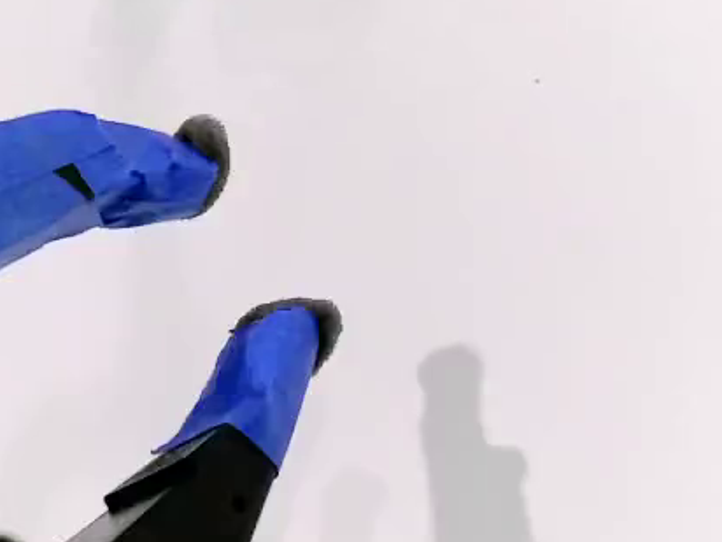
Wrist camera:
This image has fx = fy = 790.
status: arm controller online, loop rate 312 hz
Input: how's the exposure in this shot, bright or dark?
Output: bright, a bit washed out
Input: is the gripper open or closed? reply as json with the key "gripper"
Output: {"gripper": "open"}
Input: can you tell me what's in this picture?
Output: two gripper fingers wrapped in blue tape with dark grey tips are held over a plain white surface, with a soft grey shadow near the bottom.
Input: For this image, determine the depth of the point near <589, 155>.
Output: Around 7.4 inches.
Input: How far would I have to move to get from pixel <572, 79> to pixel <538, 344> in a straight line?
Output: Around 2.6 inches.
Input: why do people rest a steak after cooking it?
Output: resting lets the juices settle back into the meat so it stays moist when you cut it.
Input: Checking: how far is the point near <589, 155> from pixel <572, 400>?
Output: Around 2.3 inches.
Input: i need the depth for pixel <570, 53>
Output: Around 7.7 inches.
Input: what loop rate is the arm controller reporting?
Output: 312 hz
